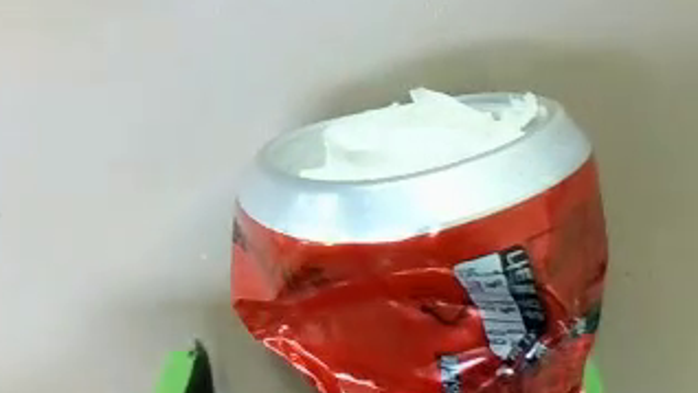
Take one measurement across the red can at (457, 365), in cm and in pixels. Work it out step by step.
Physical size ≈ 4.2 cm
Edges: (288, 365), (587, 365)
Size in pixels = 587 - 288 = 299 px
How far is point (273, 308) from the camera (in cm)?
10.9
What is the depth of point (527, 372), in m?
0.101
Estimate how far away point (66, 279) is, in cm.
16.5
